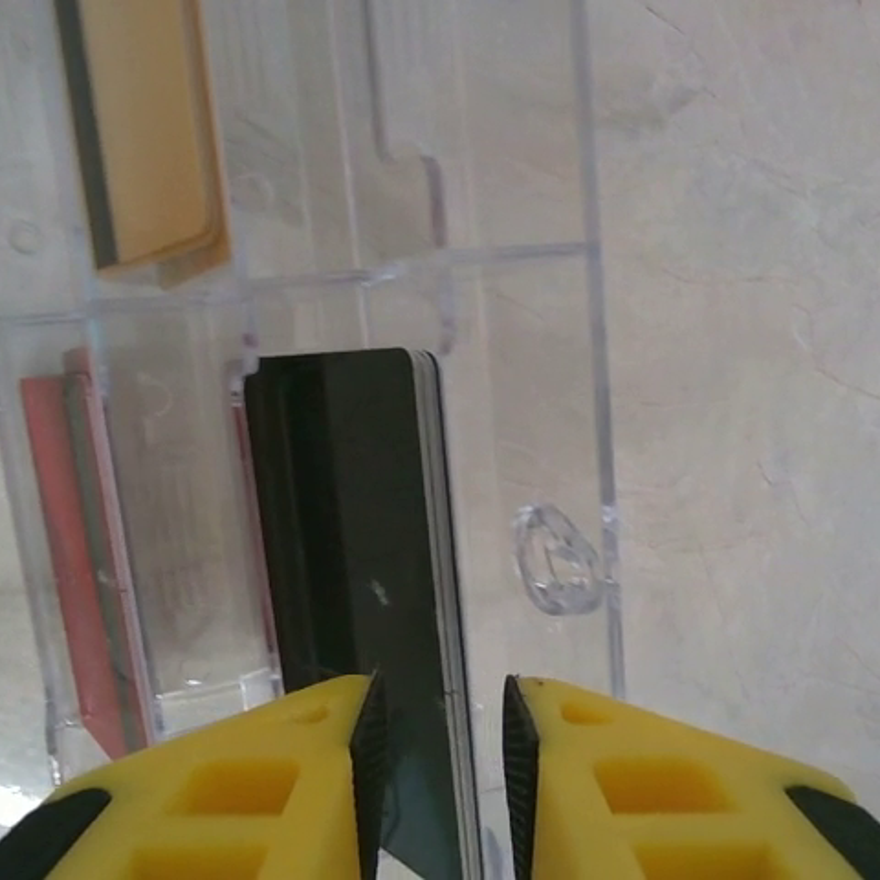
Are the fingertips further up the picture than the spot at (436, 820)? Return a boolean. True.
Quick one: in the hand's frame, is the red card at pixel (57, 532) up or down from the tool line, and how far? Down: 0.021 meters.
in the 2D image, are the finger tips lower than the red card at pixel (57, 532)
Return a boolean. True.
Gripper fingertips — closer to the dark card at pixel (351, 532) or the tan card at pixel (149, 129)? The dark card.
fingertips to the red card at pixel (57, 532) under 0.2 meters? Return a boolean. True
